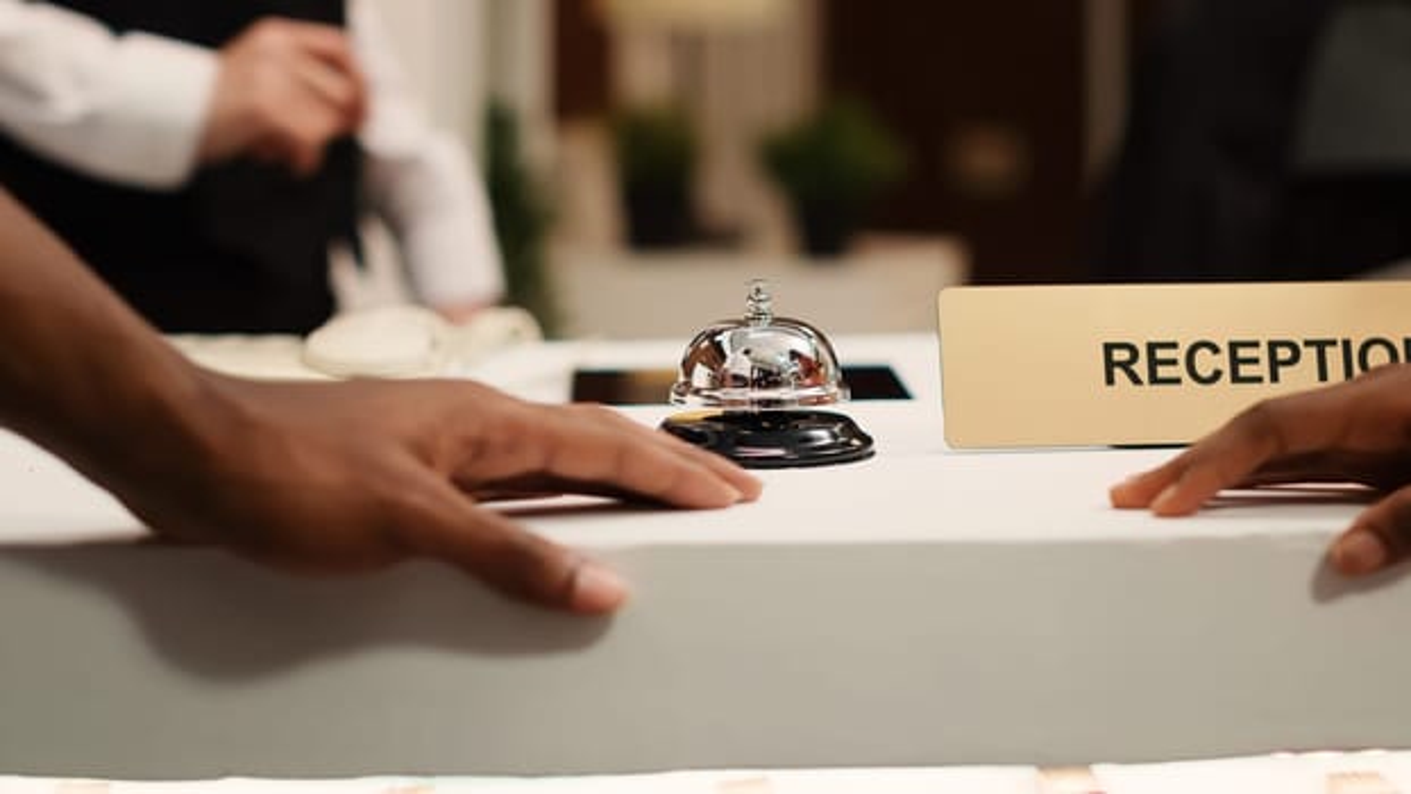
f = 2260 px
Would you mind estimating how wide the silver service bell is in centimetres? 8.6 cm.
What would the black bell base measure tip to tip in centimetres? 8.4 cm.
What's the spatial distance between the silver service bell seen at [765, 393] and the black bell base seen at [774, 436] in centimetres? 2.1 cm.
